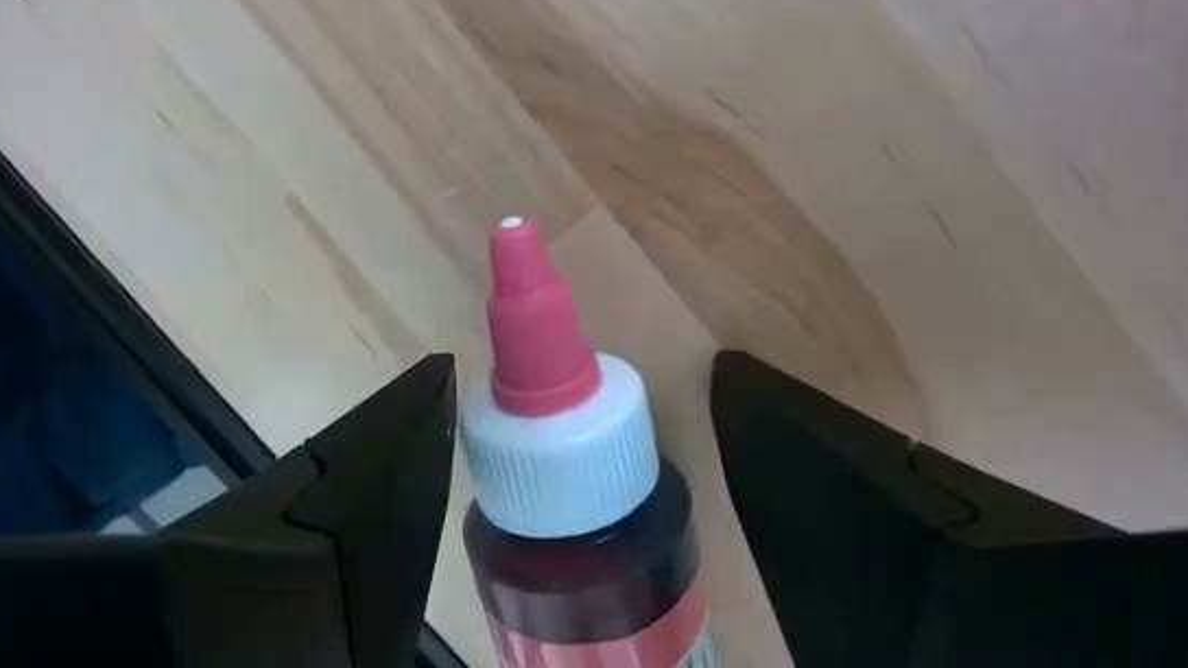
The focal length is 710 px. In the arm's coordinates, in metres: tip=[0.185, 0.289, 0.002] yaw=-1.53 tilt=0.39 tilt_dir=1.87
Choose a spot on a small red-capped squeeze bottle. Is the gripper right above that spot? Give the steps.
Small red-capped squeeze bottle: at (577, 522)
Going straight down, the gripper lands at: (603, 391)
Gap right in the image ~ 0.004 m
Gap up in the image ~ -0.004 m
Image right, in the arm's axes = (cos(yaw), sin(yaw)) = (cos(-1.53), sin(-1.53)) = (0.041, -0.999)
Image up, in the arm's axes = (-sin(yaw), cos(yaw)) = (0.999, 0.041)
Move = gap right * image right + gap up * image up = 0.004 * (0.041, -0.999) + (-0.004) * (0.999, 0.041) = (-0.004, -0.004) m
New position = tip + move = (0.185, 0.289) + (-0.004, -0.004) = (0.181, 0.285) m
Distance to move = sqrt((-0.004)**2 + (-0.004)**2) = 0.006 m
Lined up (within 0.02 m)? 0.006 < 0.02, so yes
